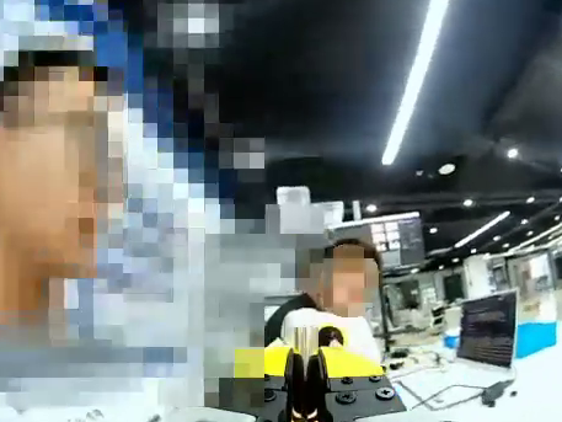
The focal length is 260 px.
Which is the more distant of the point at column 488, row 166 and the point at column 402, row 44?

the point at column 488, row 166

Depth to the point at column 428, row 122, please. (Unit: m)

2.39 m

How far apart, point to point, are the point at column 461, row 26 and the point at column 338, row 62 (m)?

1.15 m

What is the true 3D distance from the point at column 428, row 122 to the point at column 488, row 166 (m)?

1.45 m

I wonder if the point at column 338, row 62 is further away from the camera than the point at column 256, row 382. Write 1 for yes and 0 for no.

1

Depth estimate for the point at column 491, row 92, please. (Unit: m)

1.82 m

i need the depth for the point at column 461, row 26
(Unit: m)

1.33 m

